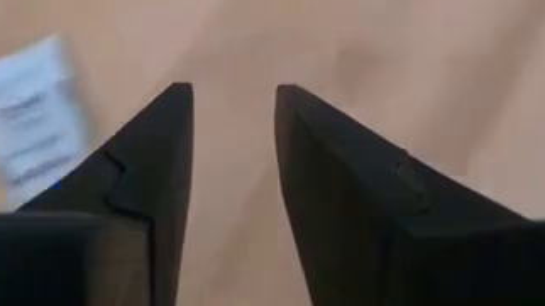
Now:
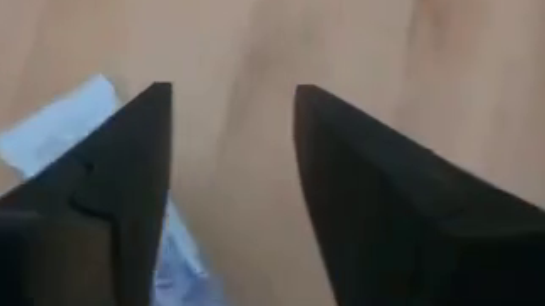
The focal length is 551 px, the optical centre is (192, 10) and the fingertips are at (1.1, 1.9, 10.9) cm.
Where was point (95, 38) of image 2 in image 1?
[70, 6]
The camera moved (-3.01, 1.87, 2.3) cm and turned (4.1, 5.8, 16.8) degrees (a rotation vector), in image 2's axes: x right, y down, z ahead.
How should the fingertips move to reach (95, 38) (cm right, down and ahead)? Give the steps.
Same point in image 1: (70, 6)
Lens distortion: small
Without the rotation = (70, 6) rotated by (-4.1, -5.8, -16.8) degrees = (20, 90)
Parallax in x = 20 − 95 = -75 px
Pixels from centre = 20 − 192 = -172 px
Depth = (focal length × move right − pixels from centre × move ahead) ÷ parallax = (551 × (-3.01) − (-172) × 2.3) ÷ (-75) = (-1658.51 − (-395.6)) ÷ (-75) = -1262.91 ÷ (-75) = 16.8 cm
Right of the camera = (x − centre x) × depth ÷ focal length = (95 − 192) × 16.8 ÷ 551 = -3.0 cm
Down from the camera = (y − centre y) × depth ÷ focal length = (38 − 10) × 16.8 ÷ 551 = 0.9 cm
Offset = (right, down, depth) − fingertips = (-3.0, 0.9, 16.8) − (1.1, 1.9, 10.9) = (-4.1, -1.0, 5.9) cm
Would the fingertips close on that exact spot? no
